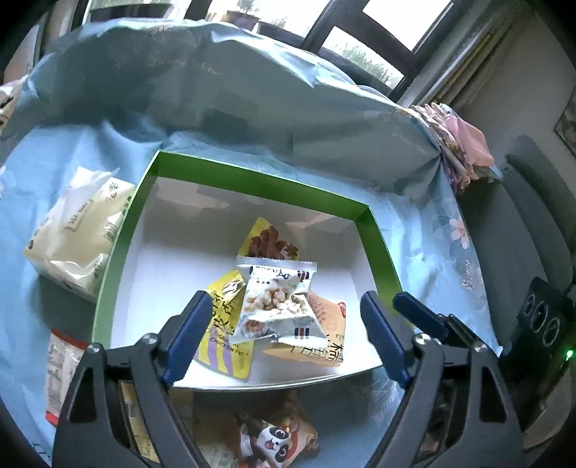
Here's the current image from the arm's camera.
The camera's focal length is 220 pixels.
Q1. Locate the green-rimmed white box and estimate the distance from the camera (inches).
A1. (252, 180), 9 inches

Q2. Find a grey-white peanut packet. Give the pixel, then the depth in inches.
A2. (275, 302), 7 inches

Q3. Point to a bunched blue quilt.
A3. (216, 90)

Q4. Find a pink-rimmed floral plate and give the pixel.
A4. I can't answer that: there isn't a pink-rimmed floral plate in the photo.

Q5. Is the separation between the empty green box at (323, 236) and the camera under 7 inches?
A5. This image doesn't seem to have an empty green box in it.

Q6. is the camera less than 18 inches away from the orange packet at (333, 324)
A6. Yep

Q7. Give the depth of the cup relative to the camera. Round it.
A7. I can't tell, because I don't see any cup.

